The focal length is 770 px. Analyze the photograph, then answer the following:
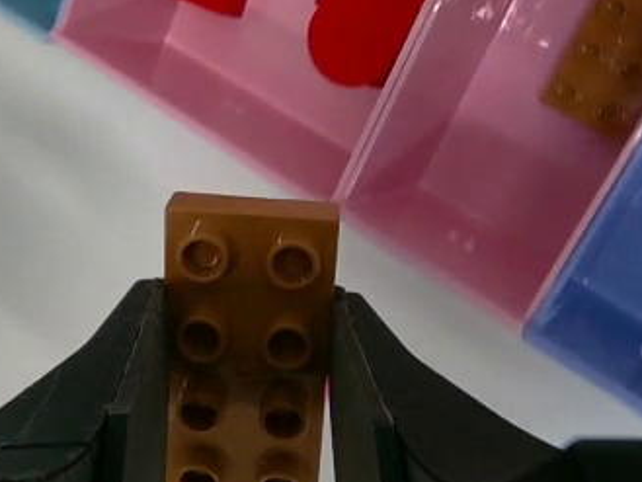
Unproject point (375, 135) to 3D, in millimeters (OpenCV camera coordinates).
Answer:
(18, -36, 260)

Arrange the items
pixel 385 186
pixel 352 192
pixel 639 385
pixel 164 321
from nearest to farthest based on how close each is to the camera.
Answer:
1. pixel 164 321
2. pixel 639 385
3. pixel 352 192
4. pixel 385 186

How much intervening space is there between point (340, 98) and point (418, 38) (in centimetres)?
9.1

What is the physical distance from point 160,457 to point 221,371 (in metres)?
0.076

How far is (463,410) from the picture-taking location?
0.085 metres

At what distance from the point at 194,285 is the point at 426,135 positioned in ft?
0.588

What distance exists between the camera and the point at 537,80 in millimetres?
297

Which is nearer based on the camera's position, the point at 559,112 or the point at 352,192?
the point at 352,192

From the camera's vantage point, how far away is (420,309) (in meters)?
0.336

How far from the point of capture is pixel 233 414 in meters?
0.149

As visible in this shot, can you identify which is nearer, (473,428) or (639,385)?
(473,428)

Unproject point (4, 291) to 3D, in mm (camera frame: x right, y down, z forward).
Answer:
(-192, 31, 456)

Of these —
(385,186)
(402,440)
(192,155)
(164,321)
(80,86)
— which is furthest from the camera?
(80,86)

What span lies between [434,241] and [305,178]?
0.170 ft

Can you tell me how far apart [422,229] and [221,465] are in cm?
15.2

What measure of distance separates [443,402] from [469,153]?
0.236 m

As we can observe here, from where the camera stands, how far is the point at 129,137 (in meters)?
0.396

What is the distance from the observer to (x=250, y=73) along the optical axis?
0.354m

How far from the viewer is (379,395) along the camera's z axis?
9.2 centimetres

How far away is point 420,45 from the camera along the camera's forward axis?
248 mm

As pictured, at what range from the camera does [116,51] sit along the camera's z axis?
328mm

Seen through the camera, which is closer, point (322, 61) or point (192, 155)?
point (322, 61)

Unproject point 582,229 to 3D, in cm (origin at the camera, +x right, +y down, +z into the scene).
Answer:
(7.8, -0.4, 23.5)
